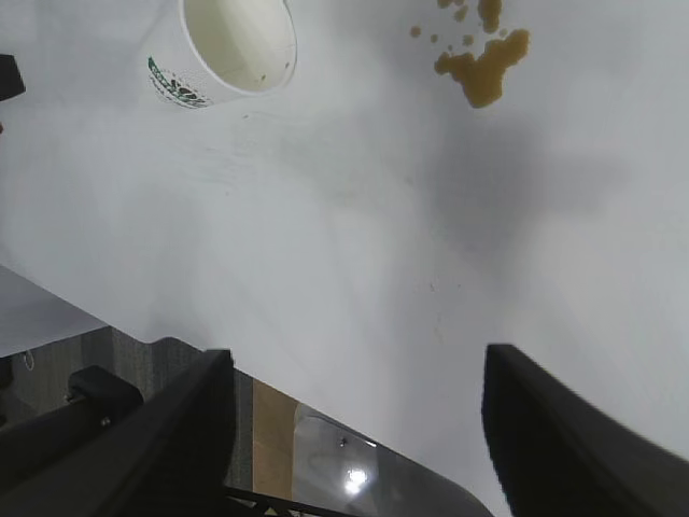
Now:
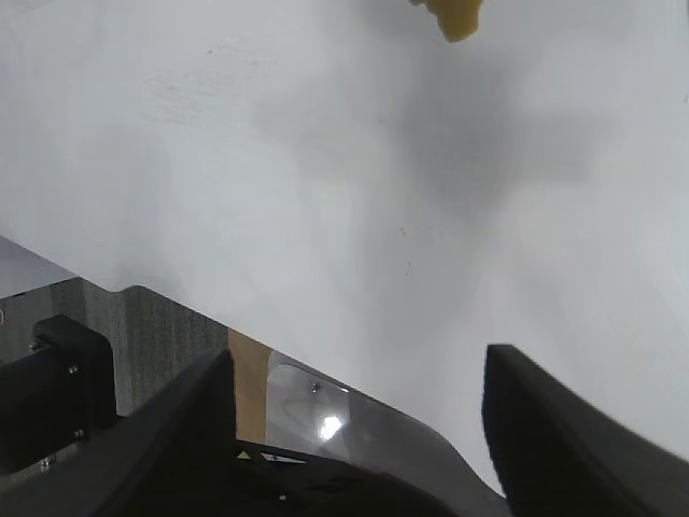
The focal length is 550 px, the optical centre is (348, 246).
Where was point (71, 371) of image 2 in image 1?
[104, 423]
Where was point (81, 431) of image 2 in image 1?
hidden
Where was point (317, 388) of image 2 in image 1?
[344, 442]
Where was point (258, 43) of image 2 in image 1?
[292, 109]
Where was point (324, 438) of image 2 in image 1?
[351, 495]
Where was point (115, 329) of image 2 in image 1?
[141, 377]
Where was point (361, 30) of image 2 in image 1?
[389, 97]
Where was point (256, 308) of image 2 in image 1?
[286, 361]
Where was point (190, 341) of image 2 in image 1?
hidden
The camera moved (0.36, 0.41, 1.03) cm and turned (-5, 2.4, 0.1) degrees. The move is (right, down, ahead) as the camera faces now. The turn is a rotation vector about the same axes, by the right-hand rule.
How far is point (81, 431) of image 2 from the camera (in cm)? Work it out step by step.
Same point in image 1: hidden, so can't triangulate
Estimated depth: about 50.8 cm
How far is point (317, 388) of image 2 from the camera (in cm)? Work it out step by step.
Same point in image 1: (344, 442)
Lens distortion: small
Corrected for the turn = (344, 442) rotated by (5, -2.4, -0.1) degrees = (322, 390)
Shift in x = 322 - 317 = 5 px, too small to triangulate
Estimated depth: about 50.2 cm
